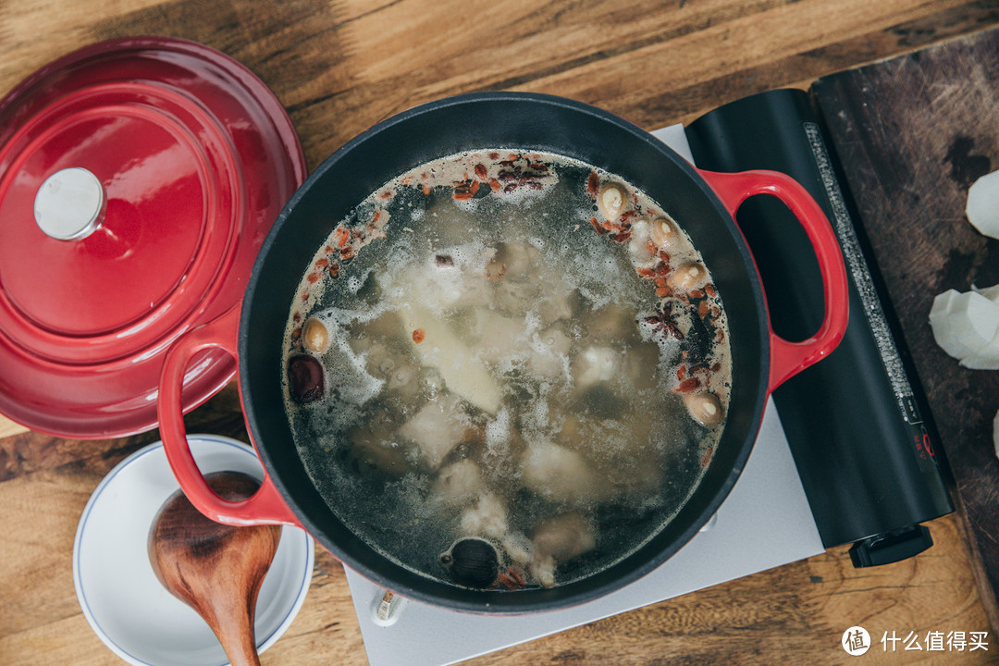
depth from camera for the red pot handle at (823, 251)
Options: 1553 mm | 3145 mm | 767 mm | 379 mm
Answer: 379 mm
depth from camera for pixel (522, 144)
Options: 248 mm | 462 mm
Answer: 462 mm
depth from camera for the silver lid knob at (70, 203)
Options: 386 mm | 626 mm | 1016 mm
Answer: 386 mm
